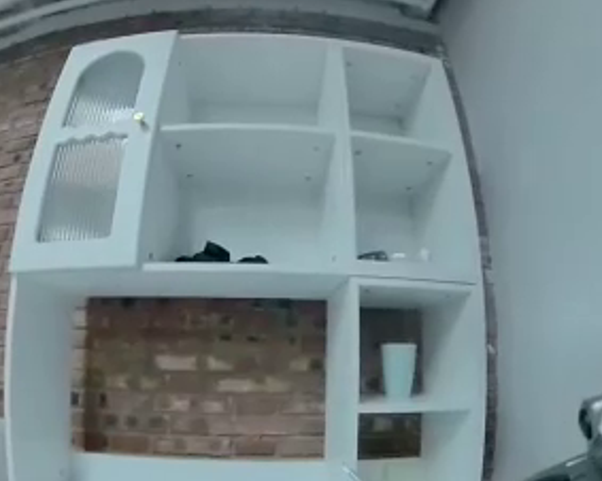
depth from camera for point column 554, row 147
A) 861 mm B) 492 mm
A)
Point column 554, row 147 and point column 226, row 264: distance?
A) 2073 mm B) 980 mm C) 463 mm D) 4386 mm
B)
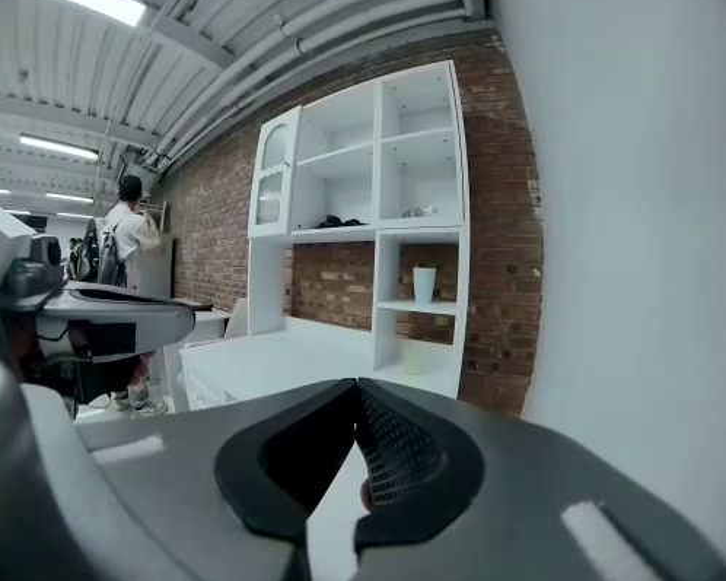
depth from camera for point column 382, row 352
A) 1389 mm B) 824 mm
B)
Point column 474, row 152 and point column 382, row 352: distance?
A) 964 mm B) 568 mm C) 1634 mm D) 2771 mm
A)
